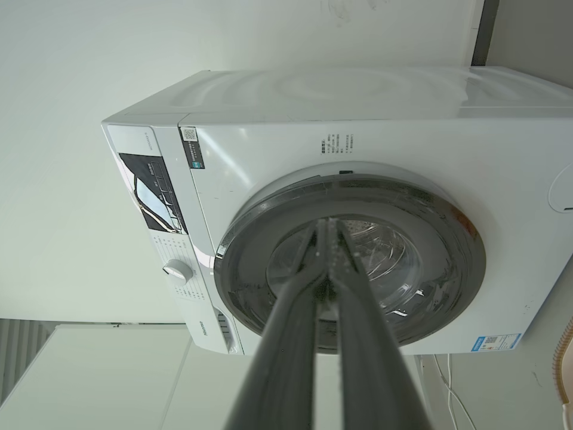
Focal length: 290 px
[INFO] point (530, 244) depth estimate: 51.0 centimeters
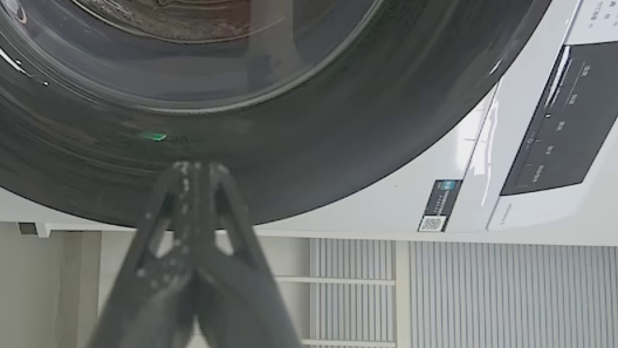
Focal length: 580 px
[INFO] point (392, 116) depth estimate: 44.5 centimeters
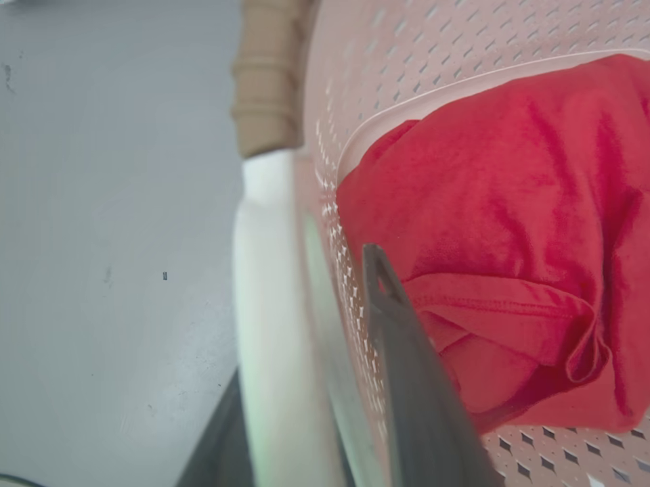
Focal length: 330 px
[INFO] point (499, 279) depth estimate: 18.2 centimeters
